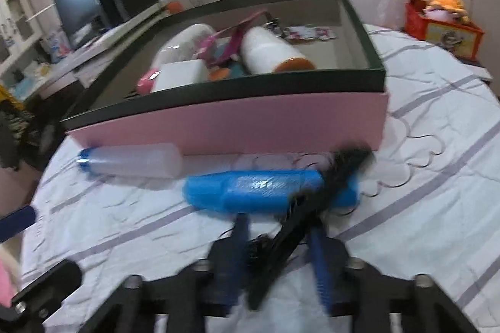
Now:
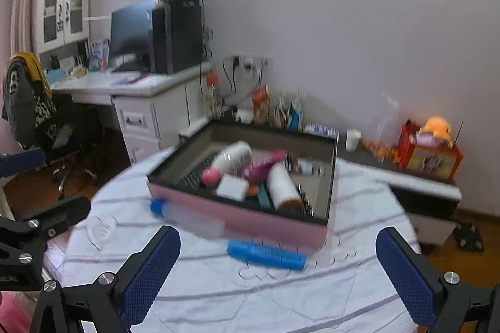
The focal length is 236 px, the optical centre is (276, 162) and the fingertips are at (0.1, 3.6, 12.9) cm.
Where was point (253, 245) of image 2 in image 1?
[236, 175]
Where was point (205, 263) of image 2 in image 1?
[155, 238]
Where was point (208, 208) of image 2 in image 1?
[149, 128]
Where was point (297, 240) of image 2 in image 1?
[326, 141]
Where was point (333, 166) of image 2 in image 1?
[350, 16]
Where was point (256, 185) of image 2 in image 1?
[224, 68]
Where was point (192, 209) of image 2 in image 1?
[129, 144]
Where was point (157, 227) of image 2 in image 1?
[88, 193]
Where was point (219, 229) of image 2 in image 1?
[168, 161]
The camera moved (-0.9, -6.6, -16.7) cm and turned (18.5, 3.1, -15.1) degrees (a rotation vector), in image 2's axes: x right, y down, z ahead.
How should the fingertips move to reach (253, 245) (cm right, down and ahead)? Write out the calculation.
Match in image 1: (236, 175)
Lens distortion: small
Without the rotation = (236, 175) rotated by (-18.5, -3.1, 15.1) degrees = (207, 241)
Parallax in x = 207 - 253 = -46 px
Pixels from centre = 207 - 276 = -69 px
Depth = (focal length * move right - pixels from centre * move ahead) / parallax = (236 * (-0.9) - (-69) * (-16.7)) / (-46) = (-212.4 - 1152.3) / (-46) = -1364.7 / (-46) = 29.7 cm
Right of the camera ~ -3.0 cm
Down from the camera ~ 10.9 cm
Offset = (right, down, depth) - fingertips = (-3.0, 10.9, 29.7) - (0.1, 3.6, 12.9) = (-3.1, 7.3, 16.8) cm
Would the fingertips close on that exact spot? no
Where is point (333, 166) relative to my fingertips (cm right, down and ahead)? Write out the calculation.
Match in image 1: (350, 16)
Lens distortion: too large to triangulate
Depth by eye ~ 38.0 cm
Right of the camera ~ 9.4 cm
Down from the camera ~ 0.6 cm
Offset = (right, down, depth) - fingertips = (9.4, 0.6, 38.0) - (0.1, 3.6, 12.9) = (9.3, -3.0, 25.1) cm
Would the fingertips close on that exact spot? no
